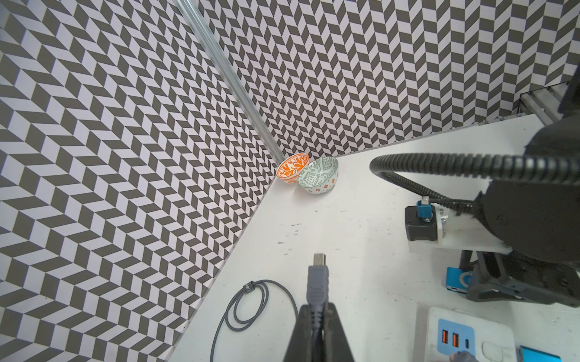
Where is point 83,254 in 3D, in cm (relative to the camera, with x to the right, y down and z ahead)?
(-37.6, 9.3, 33.9)

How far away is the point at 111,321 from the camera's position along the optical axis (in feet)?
1.172

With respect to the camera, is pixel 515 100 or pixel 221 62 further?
pixel 221 62

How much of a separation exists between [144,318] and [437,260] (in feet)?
1.780

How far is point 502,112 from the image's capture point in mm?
510

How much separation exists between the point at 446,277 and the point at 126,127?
619mm

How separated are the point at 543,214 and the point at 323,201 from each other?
0.422 m

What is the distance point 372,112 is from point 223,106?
0.443 metres

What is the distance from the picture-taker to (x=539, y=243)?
0.112m

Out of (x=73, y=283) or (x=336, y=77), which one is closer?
(x=73, y=283)

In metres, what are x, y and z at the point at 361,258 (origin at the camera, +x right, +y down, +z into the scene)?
(0.096, 0.108, 0.369)

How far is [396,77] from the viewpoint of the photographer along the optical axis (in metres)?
0.527

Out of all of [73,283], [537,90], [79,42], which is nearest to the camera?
[73,283]

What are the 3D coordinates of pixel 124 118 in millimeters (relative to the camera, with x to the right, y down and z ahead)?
(-366, -143, 404)

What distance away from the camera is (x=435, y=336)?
234 millimetres

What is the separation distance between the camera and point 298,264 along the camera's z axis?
423mm

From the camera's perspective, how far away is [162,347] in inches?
16.31

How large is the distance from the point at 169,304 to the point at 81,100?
0.396 meters

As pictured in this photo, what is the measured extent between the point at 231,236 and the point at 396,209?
443 mm

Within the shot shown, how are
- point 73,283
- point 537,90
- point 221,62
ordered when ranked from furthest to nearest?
point 221,62 → point 537,90 → point 73,283

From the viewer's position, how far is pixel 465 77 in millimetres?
488

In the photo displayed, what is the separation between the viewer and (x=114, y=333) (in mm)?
359

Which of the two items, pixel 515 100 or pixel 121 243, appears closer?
pixel 121 243
